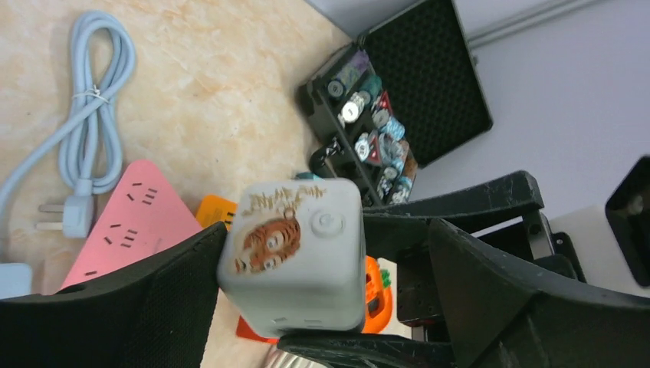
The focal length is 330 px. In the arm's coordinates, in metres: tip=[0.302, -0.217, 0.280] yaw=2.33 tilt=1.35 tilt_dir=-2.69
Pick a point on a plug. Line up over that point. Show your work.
Plug: pixel (77, 208)
Going straight down, the gripper lands at: (330, 227)
Error right in the picture ≈ -0.037 m
Error up in the picture ≈ 0.035 m
Picture right, in the arm's axes = (cos(yaw), sin(yaw)) = (cos(2.33), sin(2.33)) = (-0.688, 0.725)
Picture up, in the arm's axes = (-sin(yaw), cos(yaw)) = (-0.725, -0.688)
Move = error right * picture right + error up * picture up = -0.037 * (-0.688, 0.725) + 0.035 * (-0.725, -0.688) = (0.000, -0.051) m
Target = tip + move = (0.302, -0.217) + (0.000, -0.051) = (0.302, -0.268) m
Distance to move = sqrt(0.000^2 + (-0.051)^2) = 0.051 m
Already lined up (within 0.02 m)? 0.051 >= 0.02, so no
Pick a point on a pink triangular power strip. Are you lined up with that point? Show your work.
Pink triangular power strip: pixel (147, 221)
Going straight down, the gripper lands at: (330, 227)
Error right in the picture ≈ 0.016 m, ignoring height (the point only appears left of the landing spot because of the viewpoint)
Error up in the picture ≈ 0.033 m
Picture right, in the arm's axes = (cos(yaw), sin(yaw)) = (cos(2.33), sin(2.33)) = (-0.688, 0.725)
Picture up, in the arm's axes = (-sin(yaw), cos(yaw)) = (-0.725, -0.688)
Move = error right * picture right + error up * picture up = 0.016 * (-0.688, 0.725) + 0.033 * (-0.725, -0.688) = (-0.035, -0.011) m
Target = tip + move = (0.302, -0.217) + (-0.035, -0.011) = (0.267, -0.228) m
Distance to move = sqrt((-0.035)^2 + (-0.011)^2) = 0.037 m
Lined up (within 0.02 m)? 0.037 >= 0.02, so no
